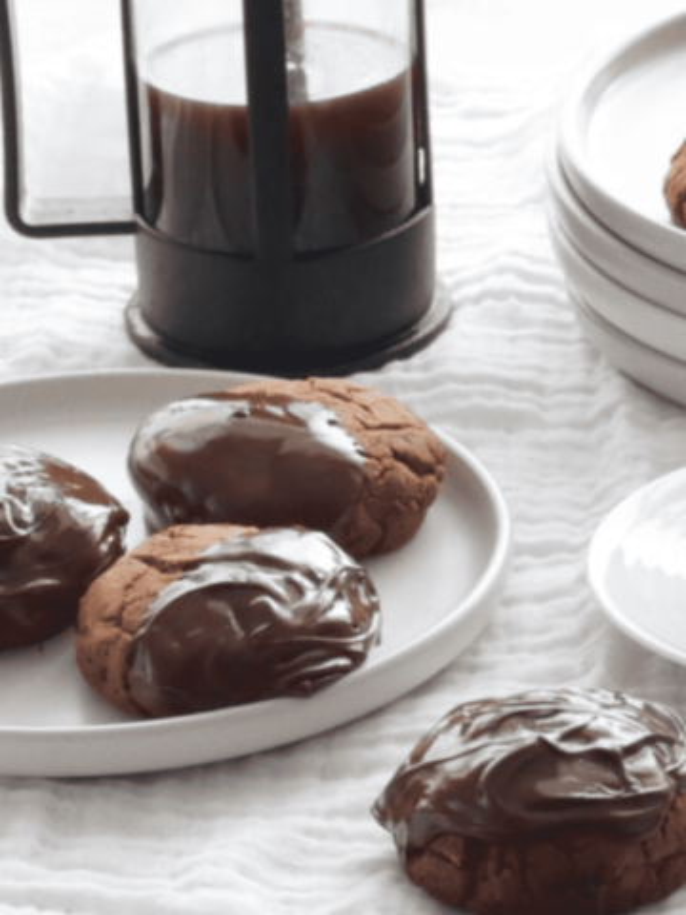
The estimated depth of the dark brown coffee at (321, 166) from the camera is 65.0 cm.
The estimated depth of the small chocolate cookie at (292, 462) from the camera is 57.0 cm.
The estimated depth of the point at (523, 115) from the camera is 81.3 cm.
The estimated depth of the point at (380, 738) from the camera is 53.3 cm.
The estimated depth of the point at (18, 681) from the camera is 54.6 cm.
